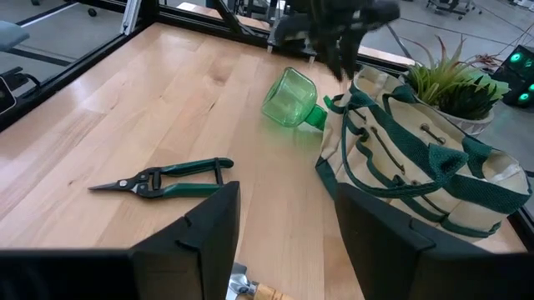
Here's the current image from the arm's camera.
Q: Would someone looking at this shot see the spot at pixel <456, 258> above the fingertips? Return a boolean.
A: false
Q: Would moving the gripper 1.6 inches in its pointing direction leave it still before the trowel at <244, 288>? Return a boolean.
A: true
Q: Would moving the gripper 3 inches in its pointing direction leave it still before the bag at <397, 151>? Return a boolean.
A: true
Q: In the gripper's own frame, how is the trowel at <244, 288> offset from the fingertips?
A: left: 1.2 inches; down: 6.1 inches; forward: 3.8 inches
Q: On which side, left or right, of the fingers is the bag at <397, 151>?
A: right
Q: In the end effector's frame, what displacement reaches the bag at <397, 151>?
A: right: 4.2 inches; down: 1.2 inches; forward: 5.1 inches
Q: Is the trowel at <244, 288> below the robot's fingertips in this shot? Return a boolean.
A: true
